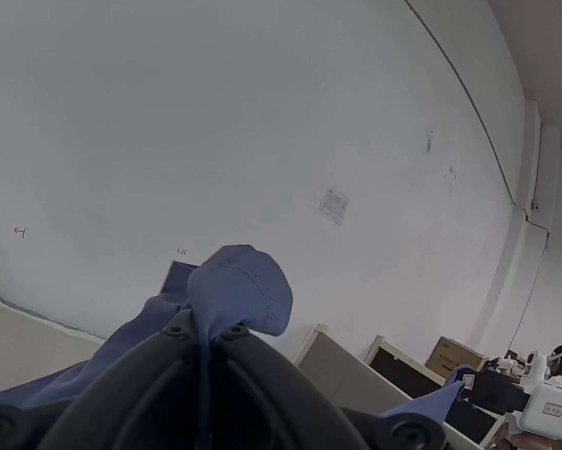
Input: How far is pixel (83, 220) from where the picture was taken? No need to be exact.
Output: About 93 cm.
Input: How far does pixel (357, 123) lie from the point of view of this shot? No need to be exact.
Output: About 158 cm.
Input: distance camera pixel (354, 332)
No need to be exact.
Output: About 201 cm.
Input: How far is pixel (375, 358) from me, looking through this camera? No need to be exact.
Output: About 220 cm.
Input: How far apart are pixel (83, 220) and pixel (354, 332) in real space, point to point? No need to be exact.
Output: About 184 cm.
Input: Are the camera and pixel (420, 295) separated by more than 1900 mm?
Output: Yes.
